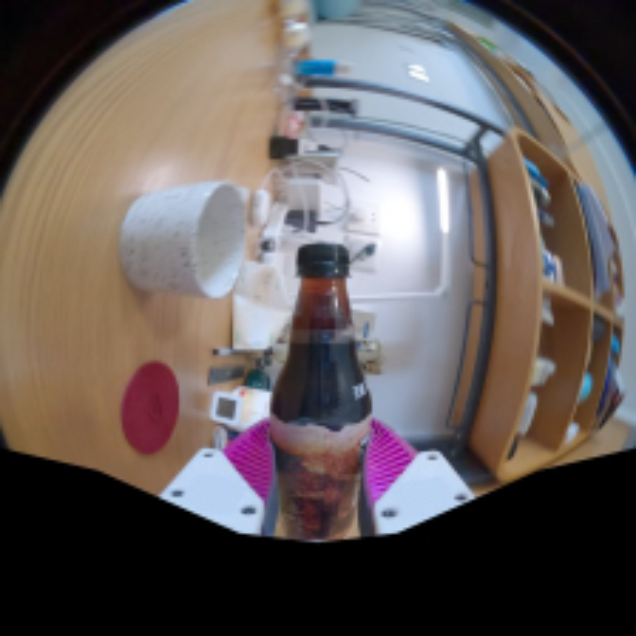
The camera's distance to the white cup at (188, 237) comes out to 11 centimeters.
Between point (183, 401) and the dark bottle at (319, 384), the one more in the foreground is the dark bottle at (319, 384).
From the lens, point (325, 157) is about 43 centimeters away.
In camera coordinates, point (373, 211) has a depth of 58 centimeters.
From the viewpoint, point (498, 185) is farther than point (248, 472) by approximately 33 centimeters.
Along the camera's viewing axis, point (271, 469) is 9 centimeters out.
Taking depth into account, the white cup at (188, 237) and the dark bottle at (319, 384) are 10 centimeters apart.
The Euclidean distance from point (271, 469) to point (325, 157) measures 52 centimeters.
